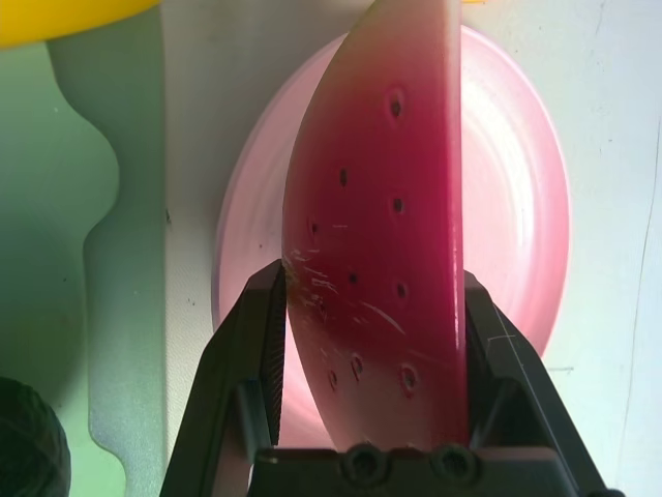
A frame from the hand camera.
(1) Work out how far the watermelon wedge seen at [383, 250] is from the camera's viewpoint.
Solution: 8.3 centimetres
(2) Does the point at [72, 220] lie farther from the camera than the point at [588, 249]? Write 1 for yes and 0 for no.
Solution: 0
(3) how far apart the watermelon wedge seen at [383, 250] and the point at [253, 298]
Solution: 3.5 centimetres
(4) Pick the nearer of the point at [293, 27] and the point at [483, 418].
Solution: the point at [483, 418]
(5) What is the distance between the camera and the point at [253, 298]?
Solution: 9.8 centimetres
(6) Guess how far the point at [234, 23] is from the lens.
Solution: 13.6 centimetres
